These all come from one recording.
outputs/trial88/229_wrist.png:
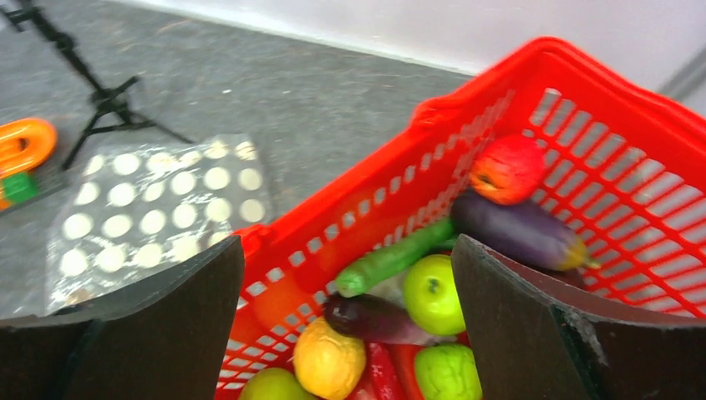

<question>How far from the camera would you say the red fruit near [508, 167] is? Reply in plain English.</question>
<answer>The distance between the lens and the red fruit near [508, 167] is 32.9 centimetres.</answer>
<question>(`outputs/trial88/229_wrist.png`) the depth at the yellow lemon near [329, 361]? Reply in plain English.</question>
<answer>By my estimate, the yellow lemon near [329, 361] is 33.8 centimetres from the camera.</answer>
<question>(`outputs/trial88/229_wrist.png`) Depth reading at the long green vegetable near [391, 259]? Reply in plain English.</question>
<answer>The camera is separated from the long green vegetable near [391, 259] by 34.3 centimetres.</answer>
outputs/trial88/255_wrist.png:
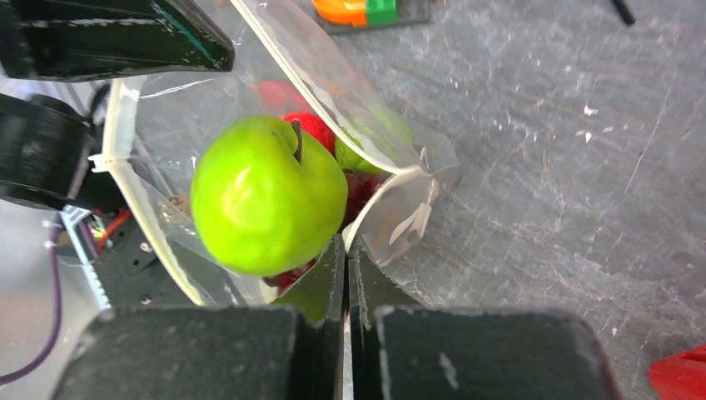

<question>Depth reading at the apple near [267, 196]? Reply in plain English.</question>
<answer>The apple near [267, 196] appears at a camera distance of 15.6 centimetres.</answer>
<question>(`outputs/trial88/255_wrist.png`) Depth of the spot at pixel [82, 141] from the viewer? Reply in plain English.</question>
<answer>Seen from the camera, the spot at pixel [82, 141] lies at a depth of 31.1 centimetres.</answer>
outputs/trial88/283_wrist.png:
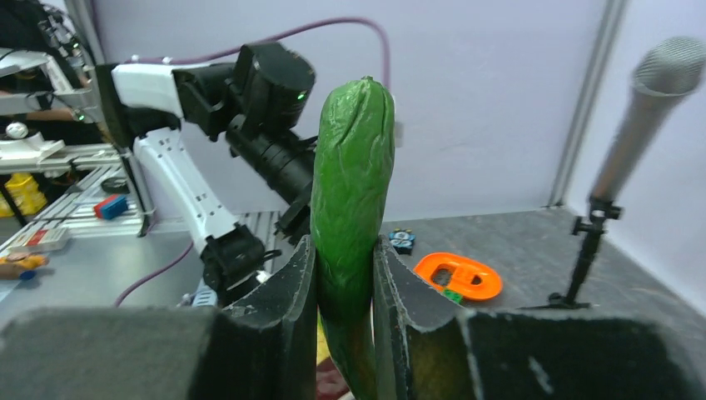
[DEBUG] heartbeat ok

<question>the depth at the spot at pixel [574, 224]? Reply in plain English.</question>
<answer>Measured from the camera, the spot at pixel [574, 224] is 45.7 centimetres away.</answer>
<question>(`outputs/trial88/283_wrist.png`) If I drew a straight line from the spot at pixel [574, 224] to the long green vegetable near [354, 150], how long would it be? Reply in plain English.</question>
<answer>distance from the spot at pixel [574, 224] to the long green vegetable near [354, 150] is roughly 44.7 centimetres</answer>
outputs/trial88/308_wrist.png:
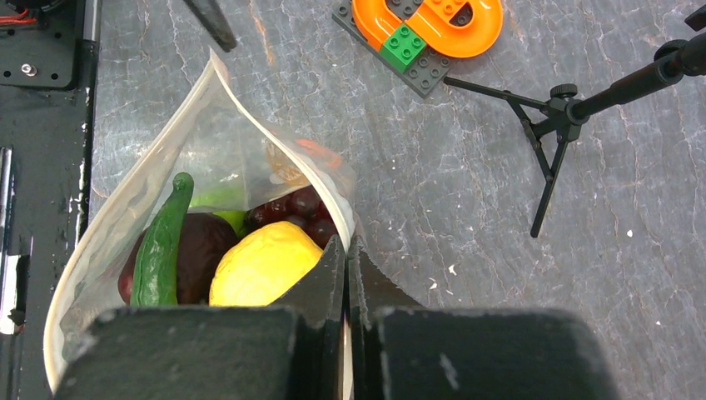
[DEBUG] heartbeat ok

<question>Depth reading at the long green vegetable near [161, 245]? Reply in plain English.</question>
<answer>From the viewpoint of this photo, the long green vegetable near [161, 245] is 15.7 centimetres away.</answer>
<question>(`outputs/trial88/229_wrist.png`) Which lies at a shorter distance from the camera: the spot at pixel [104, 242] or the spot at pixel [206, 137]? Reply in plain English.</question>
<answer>Between the spot at pixel [104, 242] and the spot at pixel [206, 137], the one more in the foreground is the spot at pixel [104, 242].</answer>
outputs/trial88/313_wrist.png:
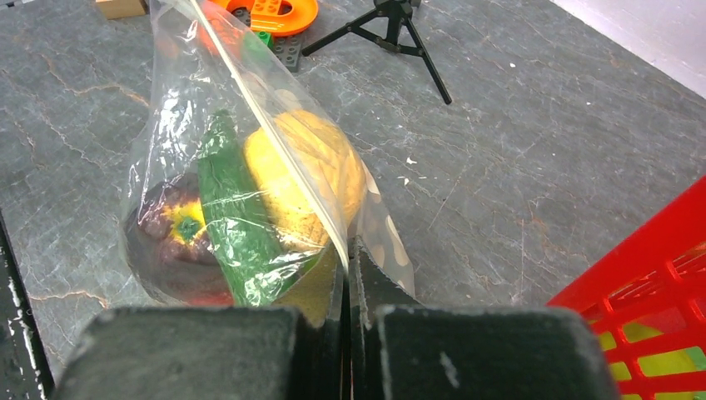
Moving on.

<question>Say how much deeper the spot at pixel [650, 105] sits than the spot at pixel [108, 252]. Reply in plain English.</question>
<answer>Behind the spot at pixel [108, 252], at a greater camera distance, sits the spot at pixel [650, 105], by 10.2 centimetres.</answer>
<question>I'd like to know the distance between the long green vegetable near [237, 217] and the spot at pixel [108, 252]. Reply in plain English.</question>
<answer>A string stretched from the long green vegetable near [237, 217] to the spot at pixel [108, 252] would measure 22.8 centimetres.</answer>
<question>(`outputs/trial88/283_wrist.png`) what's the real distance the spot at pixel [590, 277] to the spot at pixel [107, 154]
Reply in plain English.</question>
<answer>The segment joining the spot at pixel [590, 277] and the spot at pixel [107, 154] has a length of 134.9 centimetres.</answer>
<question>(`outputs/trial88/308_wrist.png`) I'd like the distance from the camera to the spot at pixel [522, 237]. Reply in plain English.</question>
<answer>By my estimate, the spot at pixel [522, 237] is 37.2 centimetres from the camera.</answer>
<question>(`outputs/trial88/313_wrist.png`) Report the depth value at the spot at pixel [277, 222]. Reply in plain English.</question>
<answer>The distance from the camera to the spot at pixel [277, 222] comes out to 15.9 centimetres.</answer>
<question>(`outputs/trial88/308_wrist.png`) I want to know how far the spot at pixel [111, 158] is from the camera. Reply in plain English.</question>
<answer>The depth of the spot at pixel [111, 158] is 34.0 centimetres.</answer>
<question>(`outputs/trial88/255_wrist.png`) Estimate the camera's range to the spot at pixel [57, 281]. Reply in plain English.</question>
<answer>The spot at pixel [57, 281] sits 38.7 centimetres from the camera.</answer>
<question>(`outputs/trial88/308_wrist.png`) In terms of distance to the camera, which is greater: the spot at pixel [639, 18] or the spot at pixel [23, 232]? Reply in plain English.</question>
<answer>Of the two, the spot at pixel [639, 18] and the spot at pixel [23, 232], the farther is the spot at pixel [639, 18].</answer>
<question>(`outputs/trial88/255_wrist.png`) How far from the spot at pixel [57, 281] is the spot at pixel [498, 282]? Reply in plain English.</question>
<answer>The distance from the spot at pixel [498, 282] to the spot at pixel [57, 281] is 45.0 centimetres.</answer>
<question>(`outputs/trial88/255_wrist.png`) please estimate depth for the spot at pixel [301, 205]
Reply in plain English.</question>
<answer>The image puts the spot at pixel [301, 205] at a depth of 16.2 centimetres.</answer>
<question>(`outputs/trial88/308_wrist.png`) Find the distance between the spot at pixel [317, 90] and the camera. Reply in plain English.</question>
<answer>The spot at pixel [317, 90] has a depth from the camera of 36.4 centimetres.</answer>
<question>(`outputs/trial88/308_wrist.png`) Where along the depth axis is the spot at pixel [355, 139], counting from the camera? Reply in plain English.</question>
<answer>Looking through the camera, the spot at pixel [355, 139] is about 36.3 centimetres away.</answer>
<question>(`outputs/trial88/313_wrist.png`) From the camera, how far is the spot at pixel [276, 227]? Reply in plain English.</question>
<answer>The spot at pixel [276, 227] is at a depth of 15.8 centimetres.</answer>
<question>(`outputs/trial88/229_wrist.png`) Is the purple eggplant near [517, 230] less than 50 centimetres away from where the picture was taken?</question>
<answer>Yes</answer>
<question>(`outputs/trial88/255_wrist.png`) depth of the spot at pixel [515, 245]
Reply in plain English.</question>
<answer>The z-distance from the camera to the spot at pixel [515, 245] is 29.9 centimetres.</answer>
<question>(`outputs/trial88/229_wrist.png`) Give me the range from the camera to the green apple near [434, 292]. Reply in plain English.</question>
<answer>The depth of the green apple near [434, 292] is 33.1 centimetres.</answer>
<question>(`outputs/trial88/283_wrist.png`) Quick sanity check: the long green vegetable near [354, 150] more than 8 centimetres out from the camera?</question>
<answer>Yes</answer>
